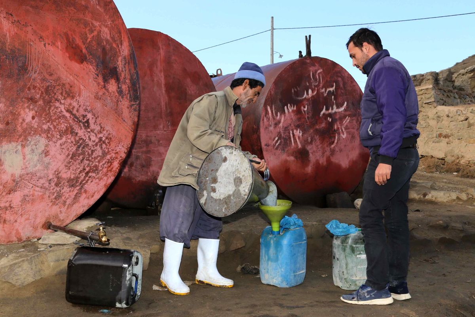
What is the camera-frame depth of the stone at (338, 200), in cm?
605.5
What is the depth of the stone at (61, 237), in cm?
338.5
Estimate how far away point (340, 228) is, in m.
3.30
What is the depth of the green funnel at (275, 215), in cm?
324.2
